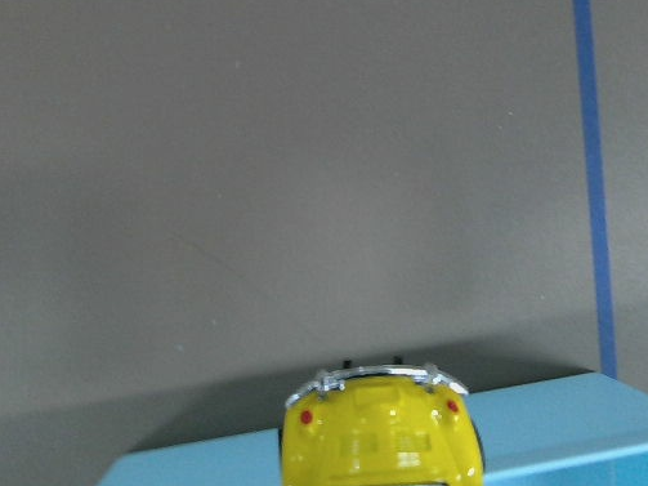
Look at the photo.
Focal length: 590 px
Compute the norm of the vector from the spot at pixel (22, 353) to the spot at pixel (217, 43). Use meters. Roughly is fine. Approximately 0.21 meters.
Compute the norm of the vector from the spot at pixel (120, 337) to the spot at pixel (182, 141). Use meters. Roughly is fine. Approximately 0.12 meters.
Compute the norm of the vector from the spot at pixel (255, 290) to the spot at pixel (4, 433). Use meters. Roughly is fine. Approximately 0.17 meters.
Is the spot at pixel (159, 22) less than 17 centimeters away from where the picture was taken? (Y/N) N.
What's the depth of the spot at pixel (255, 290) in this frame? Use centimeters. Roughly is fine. Approximately 35 centimeters.
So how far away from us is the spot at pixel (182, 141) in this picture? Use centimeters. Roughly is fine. Approximately 33 centimeters.
